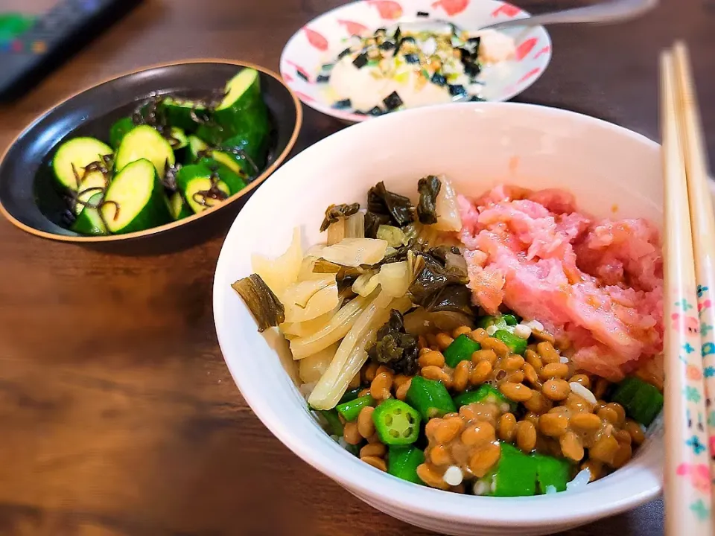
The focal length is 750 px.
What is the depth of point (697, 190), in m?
0.249
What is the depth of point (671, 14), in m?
0.261
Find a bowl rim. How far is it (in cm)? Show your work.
Location: (402, 489)
Edge pixels: (253, 199), (521, 526)
Size in pixels = √((521 - 253)² + (526 - 199)²) = 423 px
Physical size ≈ 12.1 cm
Depth = focal length · physical size / size in pixels = 750 · 12.1 / 423 = 21.5 cm
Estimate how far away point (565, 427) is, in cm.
24.0
